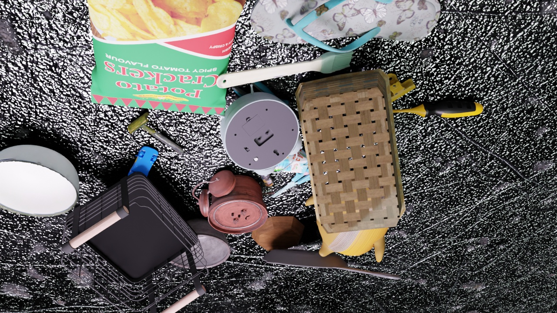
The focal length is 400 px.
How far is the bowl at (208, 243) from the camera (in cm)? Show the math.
Edges: (173, 259), (226, 259)
Real size parallel to the image plane ~ 12.0 cm
Apparent size = 226 - 173 = 53 px
Depth = focal length * real size / apparent size = 400 * 12.0 / 53 = 90.6 cm
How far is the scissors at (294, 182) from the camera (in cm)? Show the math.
Edges: (271, 196), (309, 176)
Real size parallel to the image plane ~ 9.0 cm
Apparent size = sqrt((309 - 271)**2 + (196 - 176)**2) = 43 px
Depth = focal length * real size / apparent size = 400 * 9.0 / 43 = 83.7 cm
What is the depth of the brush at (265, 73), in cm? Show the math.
Edges: (217, 79), (351, 59)
Real size parallel to the image plane ~ 19.7 cm
Apparent size = sqrt((351 - 217)**2 + (79 - 59)**2) = 135 px
Depth = focal length * real size / apparent size = 400 * 19.7 / 135 = 58.4 cm
